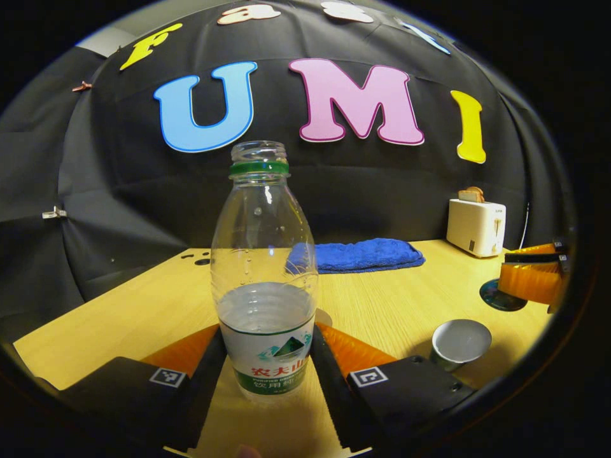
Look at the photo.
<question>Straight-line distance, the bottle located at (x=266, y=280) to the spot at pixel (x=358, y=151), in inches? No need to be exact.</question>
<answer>Roughly 20 inches.</answer>
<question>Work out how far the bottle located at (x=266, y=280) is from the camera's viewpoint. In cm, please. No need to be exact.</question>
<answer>Roughly 9 centimeters.</answer>
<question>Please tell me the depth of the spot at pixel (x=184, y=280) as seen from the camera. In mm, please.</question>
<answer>Roughly 410 millimeters.</answer>
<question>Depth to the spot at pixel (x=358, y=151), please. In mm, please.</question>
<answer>Roughly 492 millimeters.</answer>
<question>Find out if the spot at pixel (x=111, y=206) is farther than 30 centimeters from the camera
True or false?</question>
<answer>True.</answer>
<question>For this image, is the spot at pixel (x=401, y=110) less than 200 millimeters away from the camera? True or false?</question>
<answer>False.</answer>
